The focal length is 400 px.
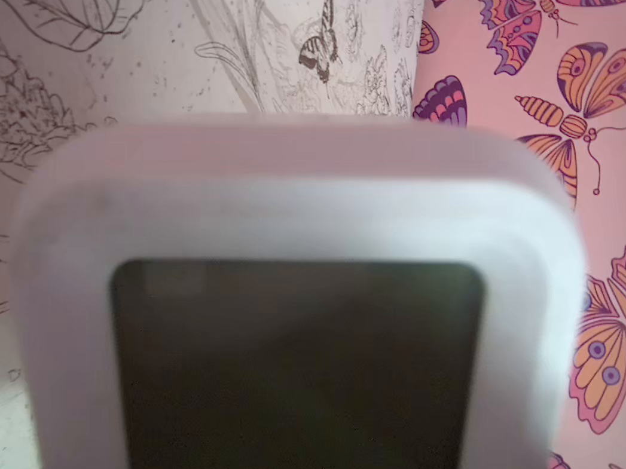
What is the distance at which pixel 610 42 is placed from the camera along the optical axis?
1.982 feet

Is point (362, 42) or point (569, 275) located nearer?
point (569, 275)

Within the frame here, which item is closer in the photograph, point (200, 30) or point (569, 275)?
point (569, 275)

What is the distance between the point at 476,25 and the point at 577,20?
0.481 feet

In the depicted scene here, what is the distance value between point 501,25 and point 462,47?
6.6 cm

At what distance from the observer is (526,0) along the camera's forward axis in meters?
0.661

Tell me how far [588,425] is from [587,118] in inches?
15.96

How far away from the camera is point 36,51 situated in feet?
0.452

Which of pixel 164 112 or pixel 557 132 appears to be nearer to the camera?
pixel 164 112

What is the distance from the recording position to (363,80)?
0.453 m

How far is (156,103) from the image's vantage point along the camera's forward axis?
0.190 meters

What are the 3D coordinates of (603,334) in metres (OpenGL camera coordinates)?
(0.394, -0.125, -0.577)

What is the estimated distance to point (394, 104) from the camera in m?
0.583

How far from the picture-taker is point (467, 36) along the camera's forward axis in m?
0.695

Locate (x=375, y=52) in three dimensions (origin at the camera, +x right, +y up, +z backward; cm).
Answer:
(7.5, 20.9, -48.2)

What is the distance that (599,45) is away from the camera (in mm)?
609

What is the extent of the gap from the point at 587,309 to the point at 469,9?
0.494 m

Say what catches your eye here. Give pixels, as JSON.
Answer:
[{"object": "alarm", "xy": [301, 189]}]
